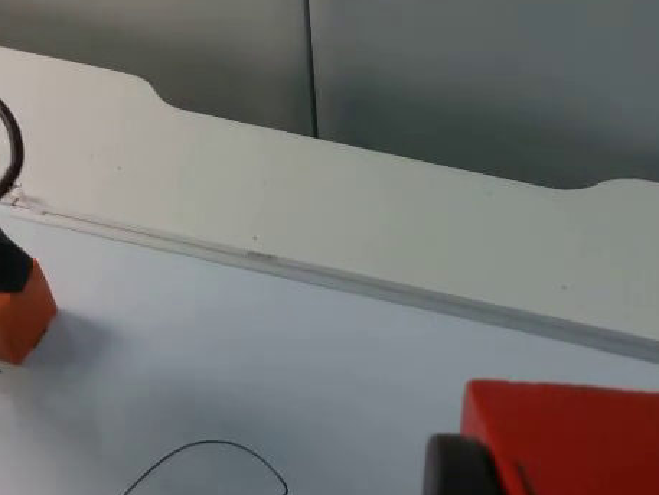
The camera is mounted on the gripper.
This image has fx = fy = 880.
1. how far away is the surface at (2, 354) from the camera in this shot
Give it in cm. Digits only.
56.5
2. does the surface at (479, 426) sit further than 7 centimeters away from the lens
Yes.
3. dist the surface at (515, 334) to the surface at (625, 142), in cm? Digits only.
21.0
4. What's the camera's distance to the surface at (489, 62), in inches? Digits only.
26.8
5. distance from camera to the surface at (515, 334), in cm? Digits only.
58.1
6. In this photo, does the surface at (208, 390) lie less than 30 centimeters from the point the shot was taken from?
No.
